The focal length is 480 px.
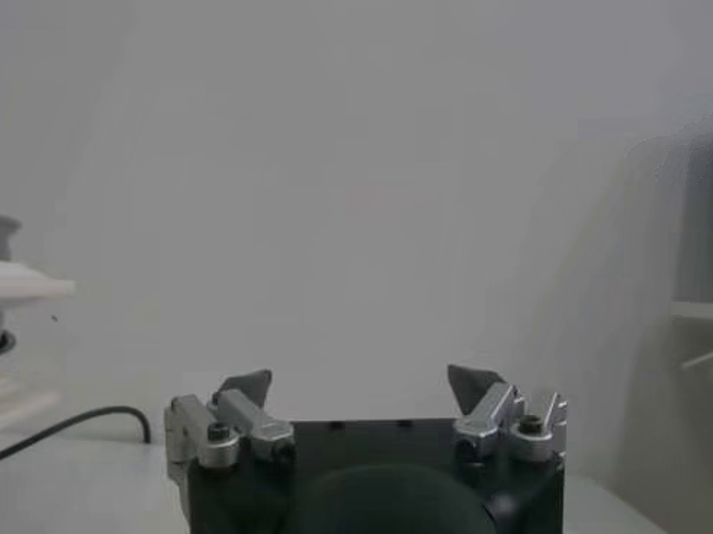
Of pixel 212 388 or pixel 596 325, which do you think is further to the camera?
pixel 596 325

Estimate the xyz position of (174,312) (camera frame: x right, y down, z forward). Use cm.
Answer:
(-19.4, 4.9, 50.5)

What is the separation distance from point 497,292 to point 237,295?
11.47 inches

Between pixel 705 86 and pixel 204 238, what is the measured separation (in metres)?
0.633

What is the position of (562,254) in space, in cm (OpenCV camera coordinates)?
(24.0, -1.4, 56.2)

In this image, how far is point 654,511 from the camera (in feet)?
1.844

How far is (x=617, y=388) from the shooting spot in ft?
1.844

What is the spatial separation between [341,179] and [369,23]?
0.601ft

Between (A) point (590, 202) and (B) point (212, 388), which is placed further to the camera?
(A) point (590, 202)

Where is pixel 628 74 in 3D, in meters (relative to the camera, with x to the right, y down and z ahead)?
(0.329, -0.233, 0.585)

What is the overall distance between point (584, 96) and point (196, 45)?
0.454 metres

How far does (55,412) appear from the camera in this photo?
48.6 cm

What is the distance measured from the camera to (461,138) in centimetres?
55.4

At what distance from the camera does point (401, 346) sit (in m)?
0.531

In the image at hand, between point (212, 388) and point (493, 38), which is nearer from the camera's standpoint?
point (212, 388)

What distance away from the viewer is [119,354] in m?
0.497

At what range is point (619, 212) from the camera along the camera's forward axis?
57.4 centimetres

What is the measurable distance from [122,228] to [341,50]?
1.023 feet

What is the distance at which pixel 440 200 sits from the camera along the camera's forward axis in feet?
1.793

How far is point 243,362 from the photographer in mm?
510

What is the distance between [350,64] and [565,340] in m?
0.401
